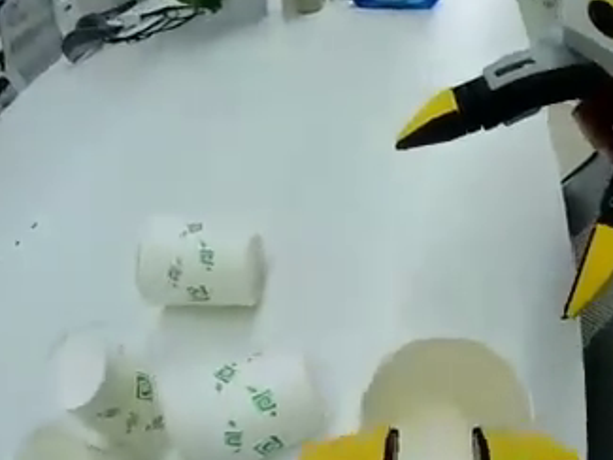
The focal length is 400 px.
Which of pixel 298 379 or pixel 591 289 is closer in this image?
pixel 591 289

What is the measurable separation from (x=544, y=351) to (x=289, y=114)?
38.0 centimetres

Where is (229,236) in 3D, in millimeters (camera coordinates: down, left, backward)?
(4, 56, -283)

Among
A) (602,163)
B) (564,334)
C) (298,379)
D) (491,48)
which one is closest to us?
(298,379)

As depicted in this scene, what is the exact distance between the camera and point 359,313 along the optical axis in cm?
28.6

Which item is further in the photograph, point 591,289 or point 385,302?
point 385,302

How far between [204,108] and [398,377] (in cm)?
46.3

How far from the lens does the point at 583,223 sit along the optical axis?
31.2 cm

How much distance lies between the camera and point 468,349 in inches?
6.29

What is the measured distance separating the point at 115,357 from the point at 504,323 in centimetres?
26.2

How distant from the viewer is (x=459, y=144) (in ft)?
1.285

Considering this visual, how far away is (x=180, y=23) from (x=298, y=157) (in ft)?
2.173

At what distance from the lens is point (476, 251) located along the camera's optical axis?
0.300 metres

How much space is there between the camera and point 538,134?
1.267 feet

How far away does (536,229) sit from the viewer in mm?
304

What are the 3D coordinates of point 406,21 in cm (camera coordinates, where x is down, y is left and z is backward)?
(-38.1, -15.8, -64.2)

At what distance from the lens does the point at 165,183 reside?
0.427 metres

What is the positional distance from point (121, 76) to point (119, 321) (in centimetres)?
55.8

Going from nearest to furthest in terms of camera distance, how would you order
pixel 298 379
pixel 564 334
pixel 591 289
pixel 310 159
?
pixel 591 289 → pixel 298 379 → pixel 564 334 → pixel 310 159

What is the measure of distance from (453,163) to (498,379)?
0.267 m

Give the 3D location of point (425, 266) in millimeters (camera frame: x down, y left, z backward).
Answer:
(29, -92, -301)

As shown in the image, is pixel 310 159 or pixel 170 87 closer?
pixel 310 159

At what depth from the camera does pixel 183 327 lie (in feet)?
1.002
